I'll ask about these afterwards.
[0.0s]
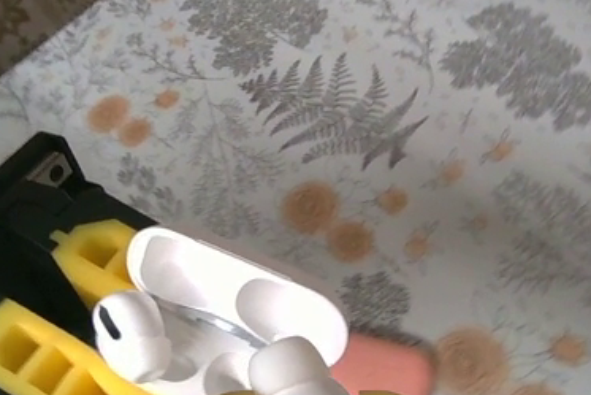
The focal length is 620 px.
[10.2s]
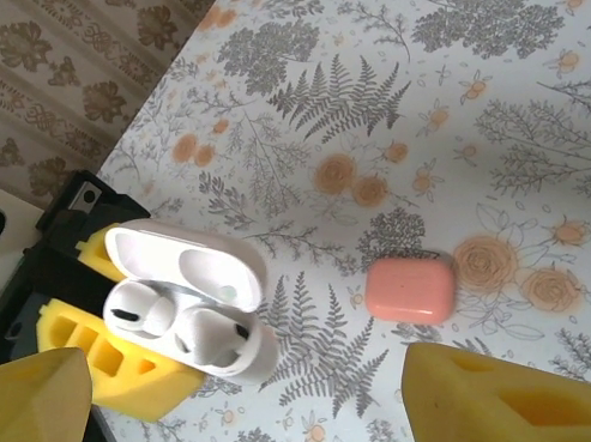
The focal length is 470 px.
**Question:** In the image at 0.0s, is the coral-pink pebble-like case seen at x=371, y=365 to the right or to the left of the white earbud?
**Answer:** Right

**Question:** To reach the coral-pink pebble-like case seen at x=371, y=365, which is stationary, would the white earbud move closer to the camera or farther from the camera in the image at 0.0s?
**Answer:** Farther

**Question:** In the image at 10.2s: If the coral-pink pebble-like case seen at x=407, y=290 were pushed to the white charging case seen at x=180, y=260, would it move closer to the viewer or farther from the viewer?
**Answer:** Closer

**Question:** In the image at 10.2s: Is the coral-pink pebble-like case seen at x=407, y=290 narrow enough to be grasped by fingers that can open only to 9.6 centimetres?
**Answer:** Yep

